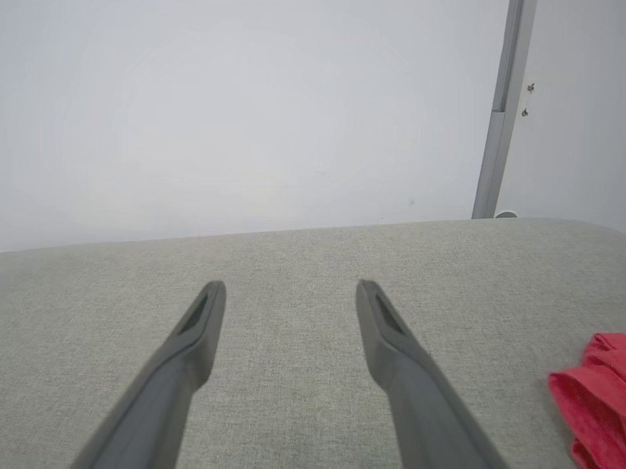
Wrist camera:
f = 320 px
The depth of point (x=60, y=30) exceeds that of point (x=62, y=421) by 20.8 cm.
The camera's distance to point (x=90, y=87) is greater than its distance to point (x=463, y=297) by 17.3 cm.
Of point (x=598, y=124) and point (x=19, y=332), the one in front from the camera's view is point (x=19, y=332).
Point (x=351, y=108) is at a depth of 50.7 cm.
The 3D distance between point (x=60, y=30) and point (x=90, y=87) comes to 8.2 cm.
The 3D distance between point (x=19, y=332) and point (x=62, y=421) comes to 14.2 cm.
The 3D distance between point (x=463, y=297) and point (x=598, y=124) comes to 48.9 cm.
